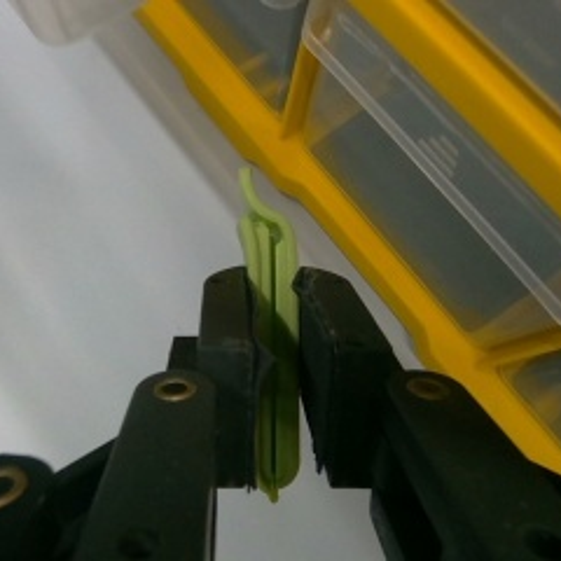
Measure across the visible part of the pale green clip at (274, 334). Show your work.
True size ≈ 4.8 cm
Edges: (265, 205), (285, 485)
Apparent size = √((285 - 265)² + (485 - 205)²) = 281 px
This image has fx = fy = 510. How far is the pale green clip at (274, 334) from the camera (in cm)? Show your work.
Depth = focal length · true size / apparent size = 510 · 4.8 / 281 = 8.7 cm
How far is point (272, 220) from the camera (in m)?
0.086
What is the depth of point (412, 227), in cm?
18.0
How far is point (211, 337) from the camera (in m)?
0.074
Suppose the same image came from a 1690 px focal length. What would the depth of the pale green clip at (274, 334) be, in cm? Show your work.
Depth = focal length · true size / apparent size = 1690 · 4.8 / 281 = 28.9 cm
